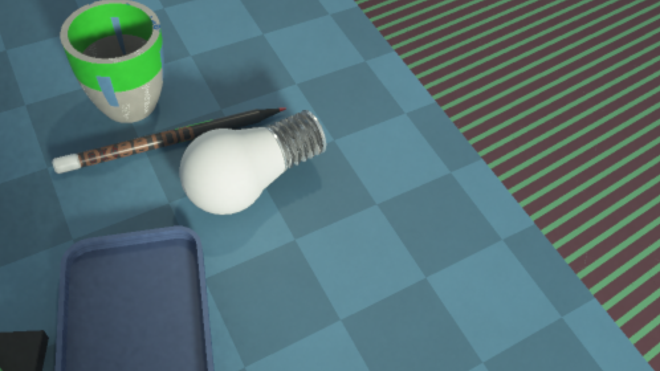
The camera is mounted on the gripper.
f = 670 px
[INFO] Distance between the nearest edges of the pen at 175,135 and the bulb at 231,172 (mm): 22
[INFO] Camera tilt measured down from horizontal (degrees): 55
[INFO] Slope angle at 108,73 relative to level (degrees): 89
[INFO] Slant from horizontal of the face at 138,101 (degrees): 78
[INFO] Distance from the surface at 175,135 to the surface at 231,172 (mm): 66
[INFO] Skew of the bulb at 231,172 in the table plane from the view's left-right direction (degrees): 32
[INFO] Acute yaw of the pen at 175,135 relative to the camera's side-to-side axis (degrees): 22
